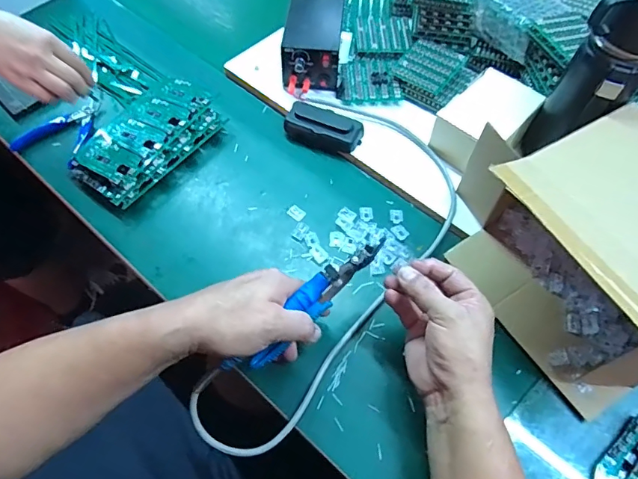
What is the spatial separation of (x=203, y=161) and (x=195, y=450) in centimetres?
37.8

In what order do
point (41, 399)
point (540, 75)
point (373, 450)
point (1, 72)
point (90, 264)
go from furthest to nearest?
point (90, 264) → point (540, 75) → point (1, 72) → point (373, 450) → point (41, 399)

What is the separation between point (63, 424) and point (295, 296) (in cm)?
21.7

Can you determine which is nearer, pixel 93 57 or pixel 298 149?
pixel 298 149

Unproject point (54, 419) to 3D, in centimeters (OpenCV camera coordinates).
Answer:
(-21.4, 14.6, 36.7)

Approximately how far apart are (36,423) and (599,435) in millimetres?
511

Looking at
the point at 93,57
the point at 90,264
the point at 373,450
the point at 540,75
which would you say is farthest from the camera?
the point at 90,264

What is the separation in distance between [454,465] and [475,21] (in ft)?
1.988

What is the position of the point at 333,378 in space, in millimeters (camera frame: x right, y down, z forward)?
(16, 146, 477)

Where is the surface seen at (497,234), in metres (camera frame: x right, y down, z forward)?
(0.215, -0.006, 0.549)

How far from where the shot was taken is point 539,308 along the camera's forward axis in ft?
1.657

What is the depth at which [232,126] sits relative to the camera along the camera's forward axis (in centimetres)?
64.7

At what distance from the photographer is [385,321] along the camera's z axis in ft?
1.664

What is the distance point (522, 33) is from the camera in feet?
2.041

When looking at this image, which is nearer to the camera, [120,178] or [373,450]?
[373,450]

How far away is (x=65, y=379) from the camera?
1.194 feet

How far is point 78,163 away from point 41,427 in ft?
1.140

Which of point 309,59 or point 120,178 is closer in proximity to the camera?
point 120,178

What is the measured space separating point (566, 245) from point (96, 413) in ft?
1.381

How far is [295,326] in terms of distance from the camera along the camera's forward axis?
390mm

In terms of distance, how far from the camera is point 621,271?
411mm

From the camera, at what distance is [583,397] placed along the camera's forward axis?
1.508ft

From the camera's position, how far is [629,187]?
45.5 cm
